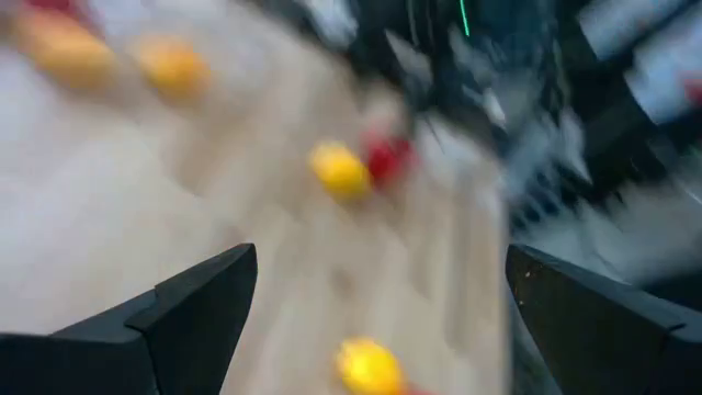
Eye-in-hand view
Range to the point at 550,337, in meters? Close to 0.087 meters.
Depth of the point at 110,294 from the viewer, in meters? About 0.321 meters.
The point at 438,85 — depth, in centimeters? The camera is 70.6 centimeters from the point at 438,85.
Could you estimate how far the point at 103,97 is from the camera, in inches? That's 16.3 inches.
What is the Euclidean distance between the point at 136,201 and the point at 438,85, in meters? It comes to 0.568 meters.
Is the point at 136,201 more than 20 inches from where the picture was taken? No
